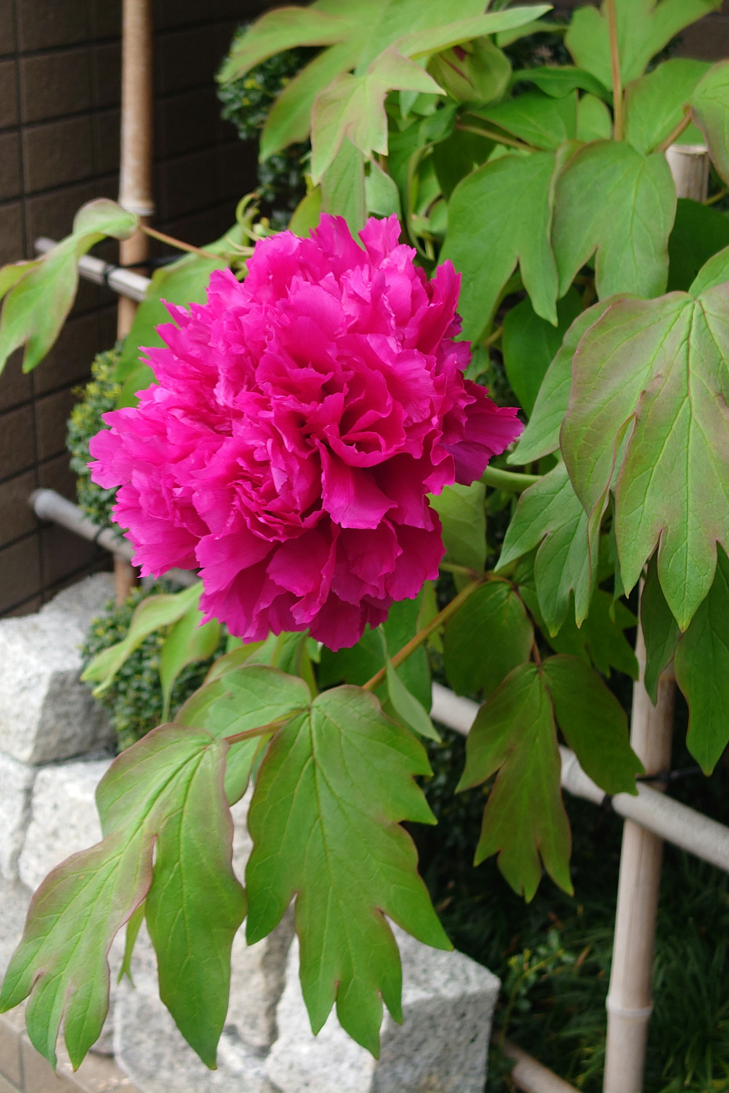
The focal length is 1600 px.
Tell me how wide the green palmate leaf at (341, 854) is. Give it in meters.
approximately 0.064 m
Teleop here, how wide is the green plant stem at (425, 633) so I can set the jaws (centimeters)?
approximately 0.4 cm
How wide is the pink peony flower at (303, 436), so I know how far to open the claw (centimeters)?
approximately 14.7 cm
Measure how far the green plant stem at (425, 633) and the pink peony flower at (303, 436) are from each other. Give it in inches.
approximately 6.8 in
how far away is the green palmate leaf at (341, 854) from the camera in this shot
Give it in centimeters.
approximately 62.4 cm
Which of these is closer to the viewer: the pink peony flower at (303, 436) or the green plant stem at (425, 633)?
the pink peony flower
